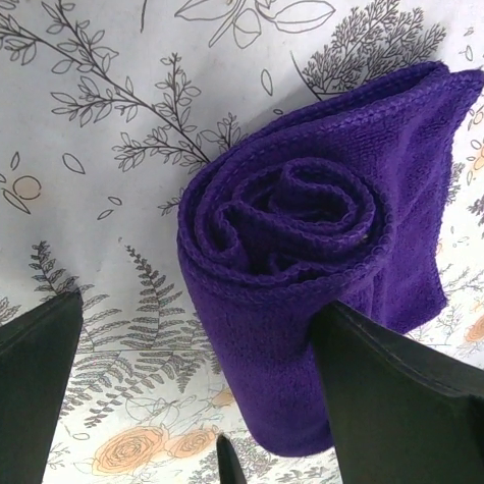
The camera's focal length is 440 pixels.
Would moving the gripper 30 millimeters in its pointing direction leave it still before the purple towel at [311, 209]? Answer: No.
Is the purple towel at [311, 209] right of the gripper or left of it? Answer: Right.
